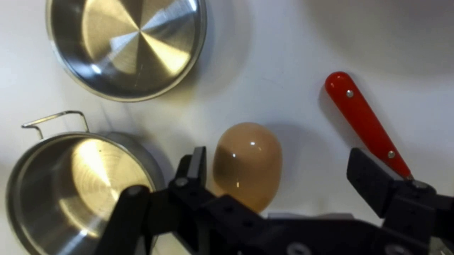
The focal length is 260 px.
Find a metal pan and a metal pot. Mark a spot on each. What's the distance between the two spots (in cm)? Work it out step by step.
Metal pan: pixel (127, 45), depth ≈ 18.8 cm
Metal pot: pixel (81, 191), depth ≈ 21.0 cm
Offset across the image ≈ 12.0 cm
Depth offset = 21.0 - 18.8 = 2.2 cm
Distance = sqrt(offset across the image^2 + depth offset^2) = sqrt(12.0^2 + 2.2^2) = 12.2 cm
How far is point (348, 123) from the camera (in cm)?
19.1
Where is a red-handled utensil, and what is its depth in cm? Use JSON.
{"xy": [369, 124], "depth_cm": 17.0}
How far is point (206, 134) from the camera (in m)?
0.200
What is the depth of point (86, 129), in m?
0.174
